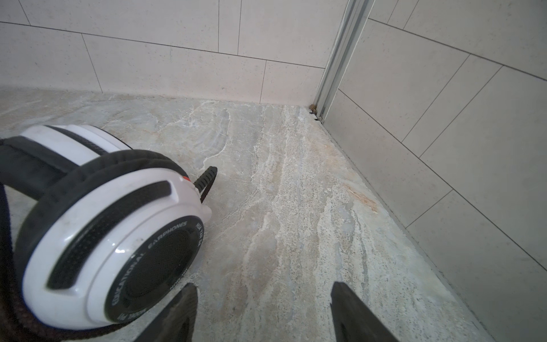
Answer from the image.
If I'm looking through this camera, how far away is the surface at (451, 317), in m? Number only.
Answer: 0.186
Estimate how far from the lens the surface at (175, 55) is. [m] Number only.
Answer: 0.353
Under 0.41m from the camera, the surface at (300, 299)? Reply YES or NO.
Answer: YES
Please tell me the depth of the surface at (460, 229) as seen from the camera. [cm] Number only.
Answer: 25.0
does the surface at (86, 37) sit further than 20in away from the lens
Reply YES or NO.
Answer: NO
